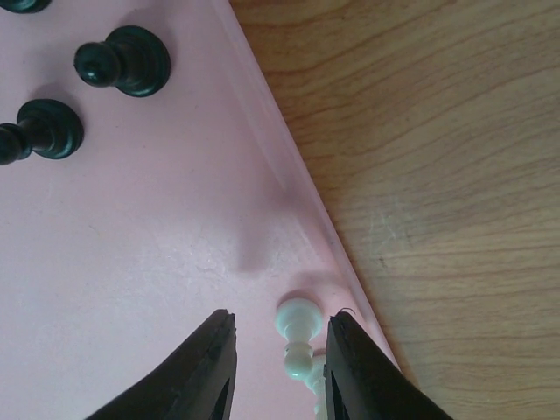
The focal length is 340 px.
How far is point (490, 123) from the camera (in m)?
0.089
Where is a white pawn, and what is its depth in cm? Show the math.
Pixel: (298, 315)
Opposite edges: (299, 298), (299, 380)
Apparent size = 380 − 298 = 82 px
Real size ≈ 2.4 cm
Depth = focal length × real size / apparent size = 340 × 2.4 / 82 = 10.0 cm
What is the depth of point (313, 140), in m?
0.093
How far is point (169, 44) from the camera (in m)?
0.082
